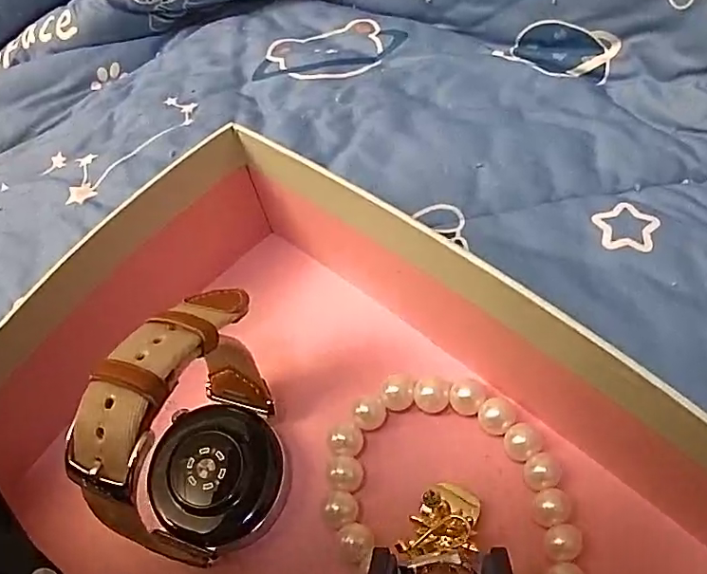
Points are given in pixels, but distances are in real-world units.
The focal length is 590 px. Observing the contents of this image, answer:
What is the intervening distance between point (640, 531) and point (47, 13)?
375mm

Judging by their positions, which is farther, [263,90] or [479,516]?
[263,90]

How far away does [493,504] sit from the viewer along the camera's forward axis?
0.440 ft

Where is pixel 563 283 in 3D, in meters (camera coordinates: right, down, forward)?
(0.063, -0.003, 0.170)

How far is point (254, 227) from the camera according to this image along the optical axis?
0.195m

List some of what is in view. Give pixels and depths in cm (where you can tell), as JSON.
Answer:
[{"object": "gold brooch", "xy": [446, 516], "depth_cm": 13.0}, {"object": "pink-lined box", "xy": [533, 295]}, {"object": "blue quilt", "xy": [675, 200], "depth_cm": 18.1}]

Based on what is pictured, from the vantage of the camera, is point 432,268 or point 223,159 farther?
point 223,159

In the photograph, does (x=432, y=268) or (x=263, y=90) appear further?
(x=263, y=90)

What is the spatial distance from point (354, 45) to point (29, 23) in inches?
7.87

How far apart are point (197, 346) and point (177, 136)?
147 mm

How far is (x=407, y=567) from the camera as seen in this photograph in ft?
0.401

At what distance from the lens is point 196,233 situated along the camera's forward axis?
178mm

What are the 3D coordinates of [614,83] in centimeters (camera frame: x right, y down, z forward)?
(10.5, -9.2, 22.1)

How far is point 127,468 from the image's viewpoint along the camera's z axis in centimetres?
10.1

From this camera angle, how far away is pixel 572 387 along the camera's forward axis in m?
0.123

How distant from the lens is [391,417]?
0.504ft

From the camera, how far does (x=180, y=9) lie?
0.922 feet

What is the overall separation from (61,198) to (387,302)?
0.154 m
